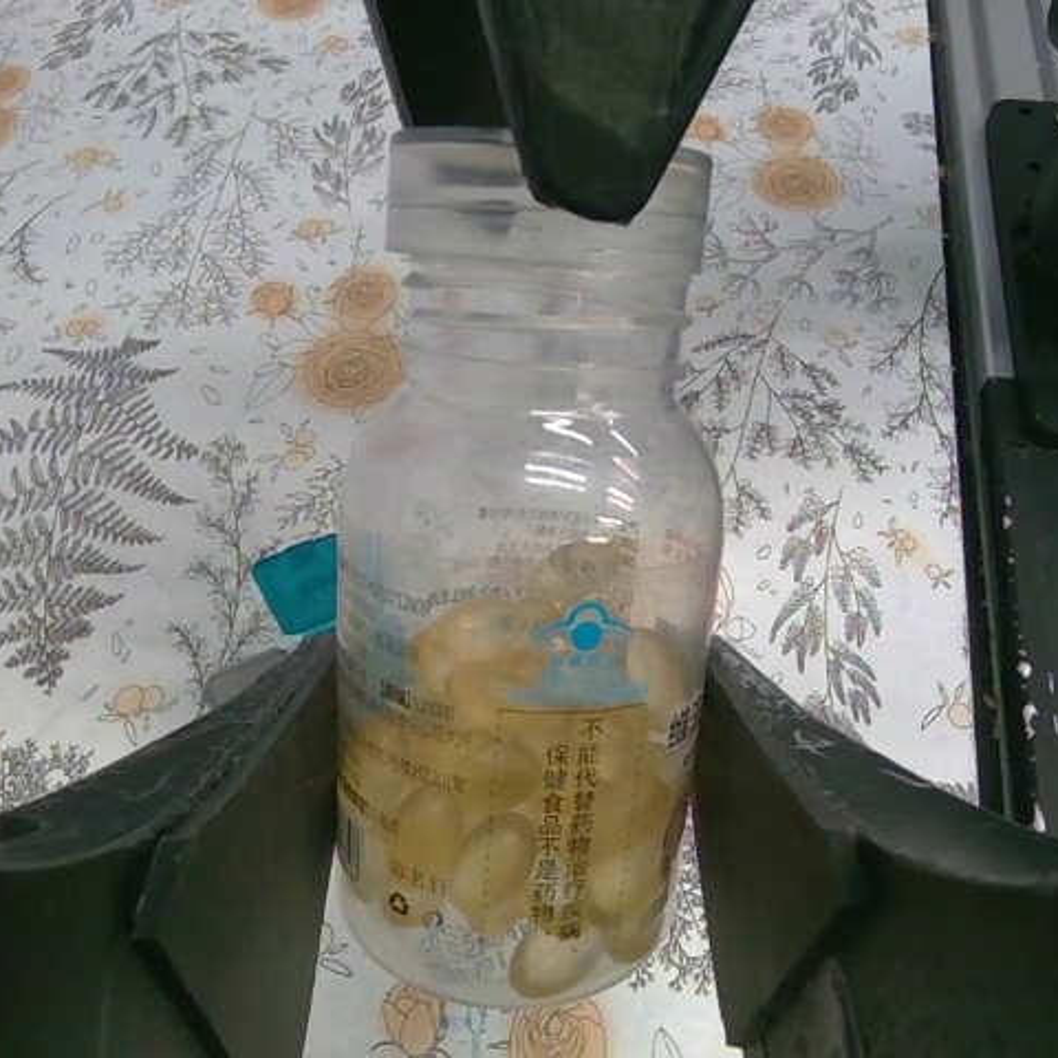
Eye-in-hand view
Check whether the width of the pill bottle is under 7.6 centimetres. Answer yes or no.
Yes
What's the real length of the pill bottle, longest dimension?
9.8 centimetres
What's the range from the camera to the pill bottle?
10.4 centimetres
